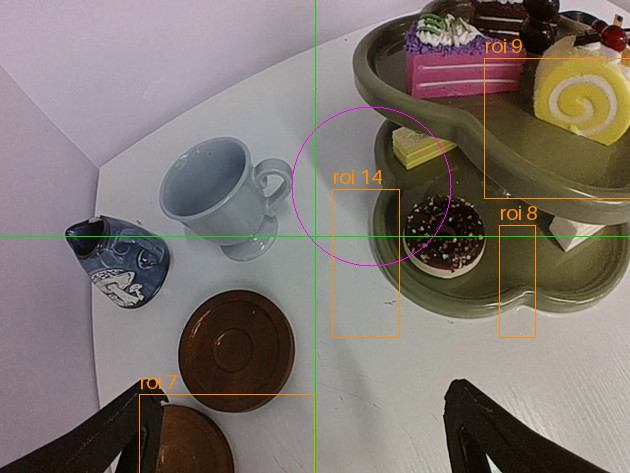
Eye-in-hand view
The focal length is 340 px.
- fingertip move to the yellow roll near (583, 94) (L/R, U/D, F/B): right 0.14 metres, up 0.10 metres, forward 0.08 metres
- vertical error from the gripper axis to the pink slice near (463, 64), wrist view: up 0.10 metres
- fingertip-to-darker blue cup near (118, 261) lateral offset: left 0.18 metres
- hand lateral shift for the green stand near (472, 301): right 0.13 metres
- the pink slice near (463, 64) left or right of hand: right
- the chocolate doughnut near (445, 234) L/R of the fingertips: right
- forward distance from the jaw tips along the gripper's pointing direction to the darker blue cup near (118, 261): 0.19 metres
